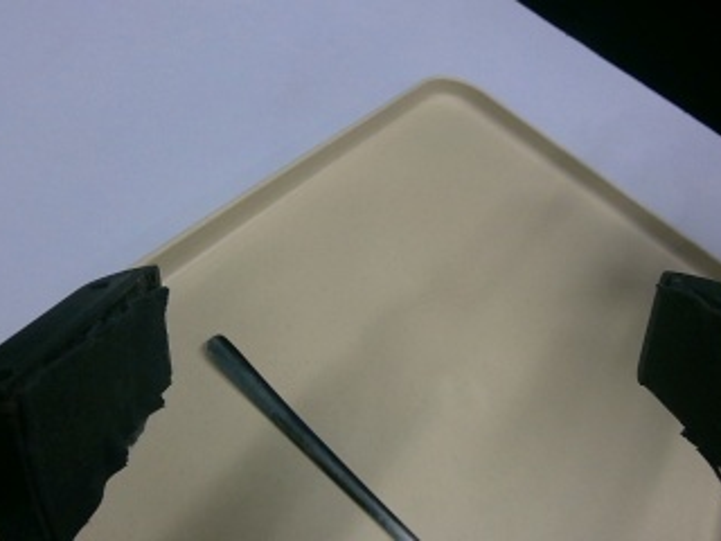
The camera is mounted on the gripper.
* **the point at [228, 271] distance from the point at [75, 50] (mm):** 167
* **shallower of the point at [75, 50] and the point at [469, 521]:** point at [469, 521]
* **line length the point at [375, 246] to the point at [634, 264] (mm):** 169
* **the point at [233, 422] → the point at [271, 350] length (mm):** 33
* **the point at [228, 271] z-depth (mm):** 219
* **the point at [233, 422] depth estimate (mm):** 184
